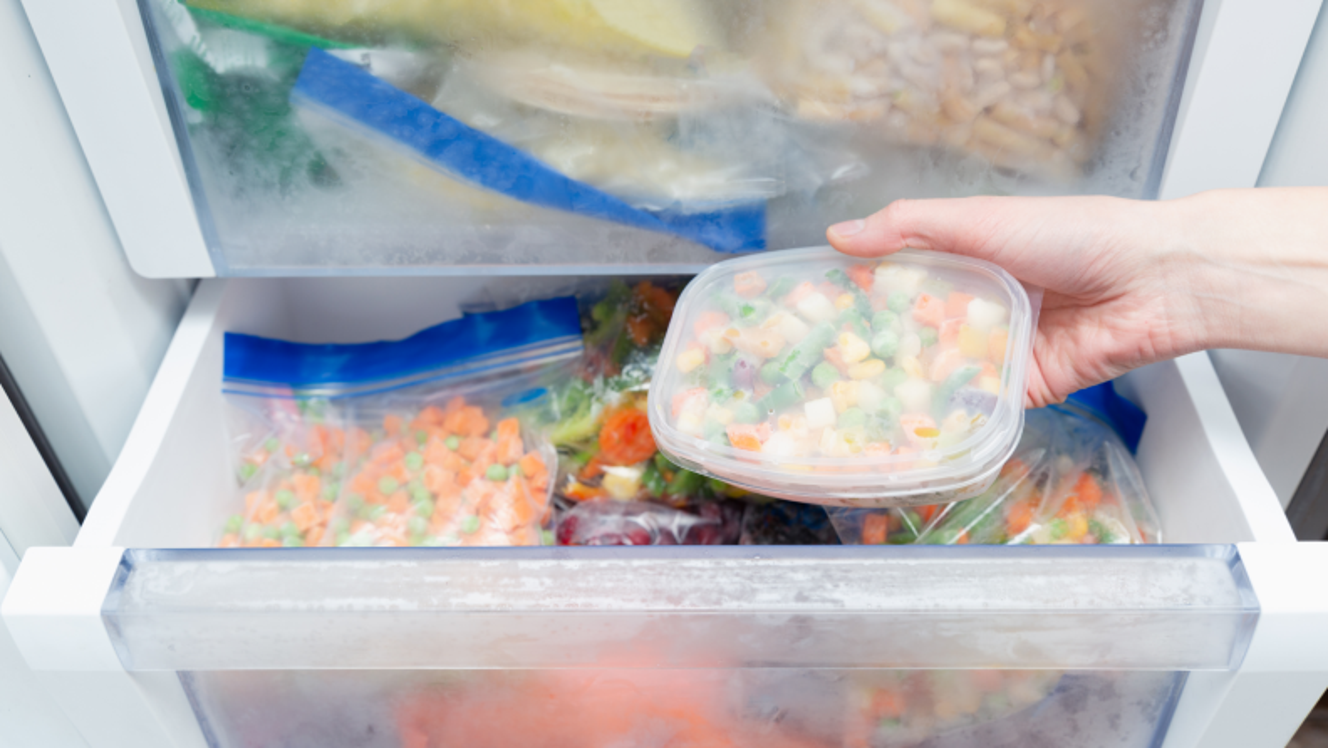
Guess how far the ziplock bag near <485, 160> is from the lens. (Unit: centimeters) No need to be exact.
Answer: Roughly 47 centimeters
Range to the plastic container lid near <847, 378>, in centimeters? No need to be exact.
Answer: Roughly 43 centimeters
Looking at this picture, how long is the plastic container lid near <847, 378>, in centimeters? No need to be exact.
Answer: Roughly 14 centimeters
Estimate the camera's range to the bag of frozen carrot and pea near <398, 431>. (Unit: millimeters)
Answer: Roughly 587 millimeters
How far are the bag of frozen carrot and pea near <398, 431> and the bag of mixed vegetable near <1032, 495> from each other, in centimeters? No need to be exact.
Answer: Roughly 32 centimeters
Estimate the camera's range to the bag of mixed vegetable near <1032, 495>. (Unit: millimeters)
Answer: Roughly 516 millimeters
